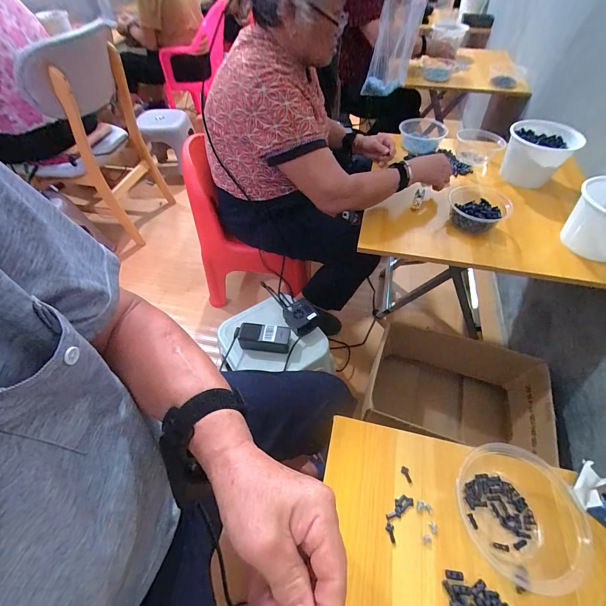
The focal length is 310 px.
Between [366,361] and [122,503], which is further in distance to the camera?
[366,361]

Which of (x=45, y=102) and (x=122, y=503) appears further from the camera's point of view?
(x=45, y=102)

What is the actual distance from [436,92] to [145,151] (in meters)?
1.555

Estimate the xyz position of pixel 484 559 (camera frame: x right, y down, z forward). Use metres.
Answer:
(0.214, 0.301, 0.358)

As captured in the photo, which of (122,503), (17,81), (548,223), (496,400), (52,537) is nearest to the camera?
(52,537)

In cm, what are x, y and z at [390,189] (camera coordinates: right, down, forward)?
(21.7, -28.0, 75.5)

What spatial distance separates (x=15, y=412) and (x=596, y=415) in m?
1.005

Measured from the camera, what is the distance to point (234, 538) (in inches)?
7.97

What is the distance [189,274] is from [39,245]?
130.0 centimetres

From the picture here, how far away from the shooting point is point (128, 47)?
6.828ft

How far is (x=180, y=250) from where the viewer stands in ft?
5.187

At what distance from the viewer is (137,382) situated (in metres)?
0.293

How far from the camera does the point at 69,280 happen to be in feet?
0.787

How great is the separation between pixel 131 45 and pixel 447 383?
9.140 feet

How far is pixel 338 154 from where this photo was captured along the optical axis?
102.3 centimetres

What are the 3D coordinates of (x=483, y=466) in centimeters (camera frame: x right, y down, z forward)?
(24.4, 22.1, 41.3)

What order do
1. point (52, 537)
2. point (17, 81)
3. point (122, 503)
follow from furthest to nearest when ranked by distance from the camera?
point (17, 81) > point (122, 503) > point (52, 537)

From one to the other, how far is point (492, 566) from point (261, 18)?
1111 mm

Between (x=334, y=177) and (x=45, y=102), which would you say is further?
(x=45, y=102)

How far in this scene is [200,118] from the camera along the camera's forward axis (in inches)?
94.11

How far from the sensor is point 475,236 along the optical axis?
73.6cm

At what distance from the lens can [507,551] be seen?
36.2 centimetres

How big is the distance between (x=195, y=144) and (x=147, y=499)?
3.037ft
